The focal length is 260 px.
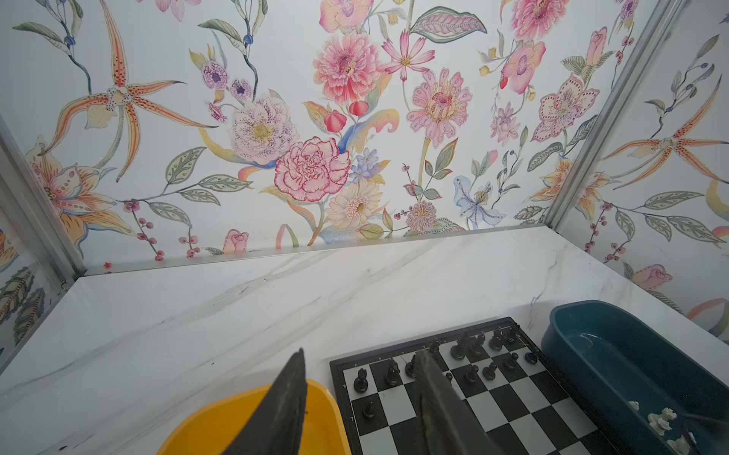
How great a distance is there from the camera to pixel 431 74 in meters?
0.516

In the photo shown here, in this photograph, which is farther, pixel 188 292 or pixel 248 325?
pixel 188 292

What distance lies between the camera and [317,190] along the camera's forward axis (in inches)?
21.99

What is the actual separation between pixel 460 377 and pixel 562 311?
0.687ft

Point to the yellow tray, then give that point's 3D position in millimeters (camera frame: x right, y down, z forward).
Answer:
(205, 429), at (-151, 190, 249)

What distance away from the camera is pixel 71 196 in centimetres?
42.6

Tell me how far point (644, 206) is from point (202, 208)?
1010mm

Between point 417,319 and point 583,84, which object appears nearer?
point 417,319

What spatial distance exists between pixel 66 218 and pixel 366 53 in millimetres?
590

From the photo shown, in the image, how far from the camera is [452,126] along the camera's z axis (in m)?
0.588

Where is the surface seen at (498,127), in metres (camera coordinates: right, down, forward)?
(0.335, -0.213, 0.624)

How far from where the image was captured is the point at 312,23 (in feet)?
1.367

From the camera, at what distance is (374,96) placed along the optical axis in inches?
19.82

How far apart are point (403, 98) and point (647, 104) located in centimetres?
60.4

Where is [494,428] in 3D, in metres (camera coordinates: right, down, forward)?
(0.157, 0.228, 0.300)

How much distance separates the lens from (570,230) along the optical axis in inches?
30.97

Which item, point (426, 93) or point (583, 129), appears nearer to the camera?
point (426, 93)

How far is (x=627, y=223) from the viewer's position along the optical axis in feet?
2.150
